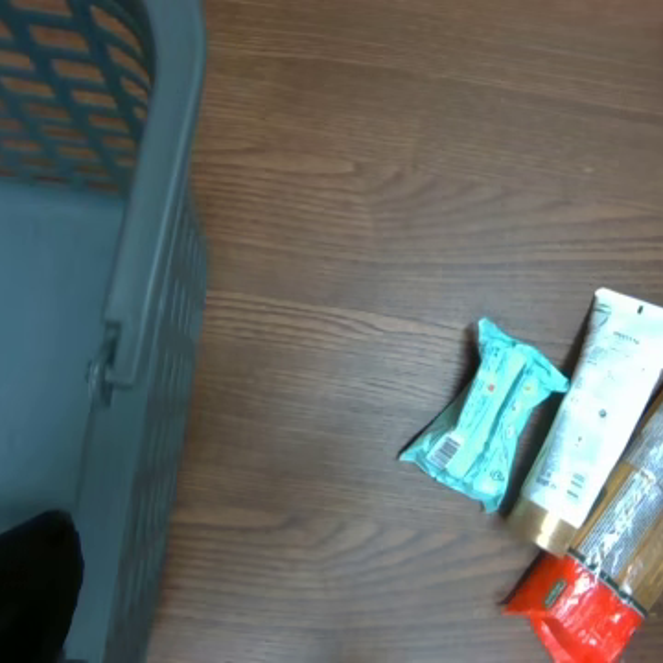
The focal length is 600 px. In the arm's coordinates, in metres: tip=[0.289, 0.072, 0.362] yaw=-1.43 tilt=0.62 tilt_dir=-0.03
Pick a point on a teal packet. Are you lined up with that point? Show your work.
Teal packet: pixel (463, 450)
Going straight down, the gripper lands at: (328, 449)
Offset right in the image ≈ 0.097 m
Offset up in the image ≈ 0.001 m
Image right, in the arm's axes = (cos(yaw), sin(yaw)) = (cos(-1.43), sin(-1.43)) = (0.140, -0.990)
Image up, in the arm's axes = (-sin(yaw), cos(yaw)) = (0.990, 0.140)
Move = offset right · image right + offset up · image up = 0.097 · (0.140, -0.990) + 0.001 · (0.990, 0.140) = (0.015, -0.096) m
Target = tip + move = (0.289, 0.072) + (0.015, -0.096) = (0.304, -0.024) m
Distance to move = √(0.015² + (-0.096)²) = 0.097 m
Lined up (within 0.02 m)? 0.097 ≥ 0.02, so no
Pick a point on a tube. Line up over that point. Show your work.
Tube: pixel (634, 334)
Going straight down, the gripper lands at: (328, 449)
Offset right in the image ≈ 0.235 m
Offset up in the image ≈ 0.090 m
Image right, in the arm's axes = (cos(yaw), sin(yaw)) = (cos(-1.43), sin(-1.43)) = (0.140, -0.990)
Image up, in the arm's axes = (-sin(yaw), cos(yaw)) = (0.990, 0.140)
Move = offset right · image right + offset up · image up = 0.235 · (0.140, -0.990) + 0.090 · (0.990, 0.140) = (0.122, -0.220) m
Target = tip + move = (0.289, 0.072) + (0.122, -0.220) = (0.411, -0.148) m
Distance to move = √(0.122² + (-0.220)²) = 0.252 m
Already lined up (within 0.02 m)? 0.252 ≥ 0.02, so no
